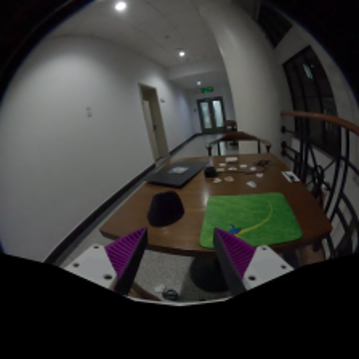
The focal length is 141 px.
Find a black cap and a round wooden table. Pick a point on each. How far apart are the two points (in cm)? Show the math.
Black cap: at (164, 207), depth ≈ 36.7 cm
Round wooden table: at (200, 196), depth ≈ 47.0 cm
Difference in the image plane ≈ 11.5 cm
Depth difference = 47.0 - 36.7 = 10.3 cm
Distance = √(difference in the image plane² + depth difference²) = √(11.5² + 10.3²) = 15.4 cm
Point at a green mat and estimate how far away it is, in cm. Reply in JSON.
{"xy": [257, 217], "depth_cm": 31.5}
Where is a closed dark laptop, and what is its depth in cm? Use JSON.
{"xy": [177, 170], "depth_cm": 71.0}
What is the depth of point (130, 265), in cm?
8.7
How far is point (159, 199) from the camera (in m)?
0.37
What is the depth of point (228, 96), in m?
5.46
